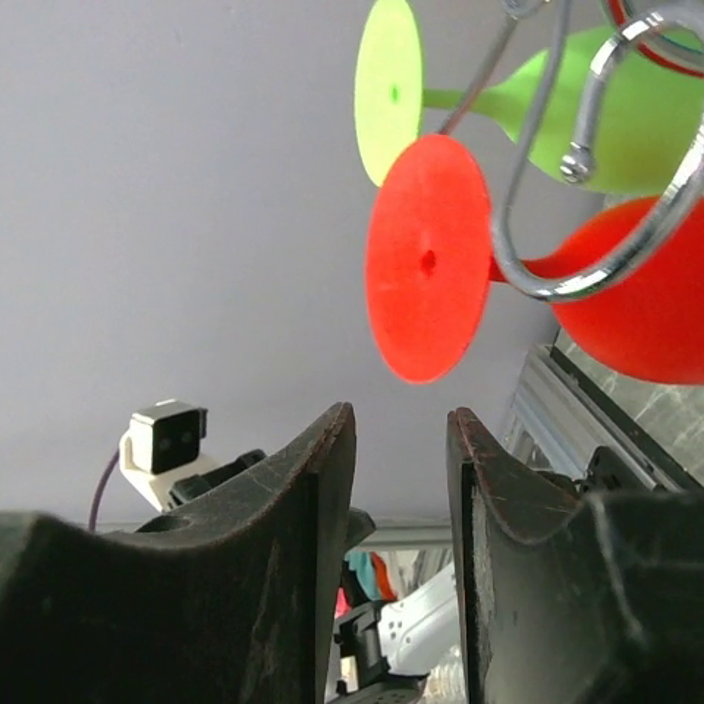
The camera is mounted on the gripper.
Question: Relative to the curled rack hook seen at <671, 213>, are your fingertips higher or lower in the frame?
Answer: Lower.

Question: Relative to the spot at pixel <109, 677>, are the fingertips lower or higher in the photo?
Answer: Higher.

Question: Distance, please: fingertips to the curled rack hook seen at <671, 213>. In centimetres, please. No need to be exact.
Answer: Approximately 9 cm.

